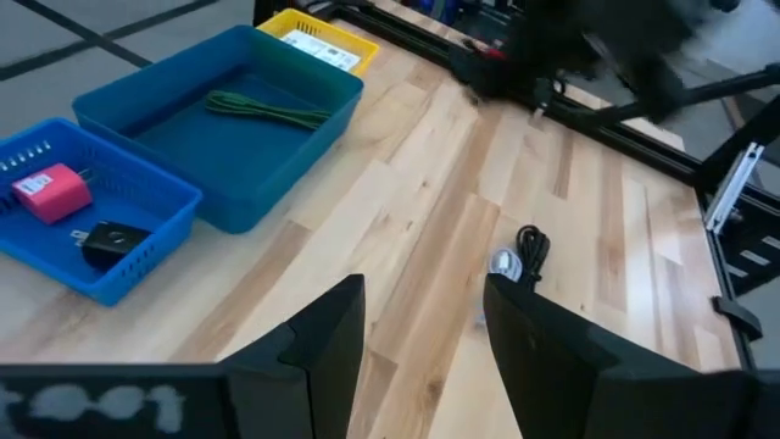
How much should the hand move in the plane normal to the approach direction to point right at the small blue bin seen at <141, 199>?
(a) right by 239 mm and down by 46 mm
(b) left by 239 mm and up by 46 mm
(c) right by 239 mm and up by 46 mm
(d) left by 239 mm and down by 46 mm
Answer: d
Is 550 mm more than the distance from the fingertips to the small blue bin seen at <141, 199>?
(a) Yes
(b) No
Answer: a
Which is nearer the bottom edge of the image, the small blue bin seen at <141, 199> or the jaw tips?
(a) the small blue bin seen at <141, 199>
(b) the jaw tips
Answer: b
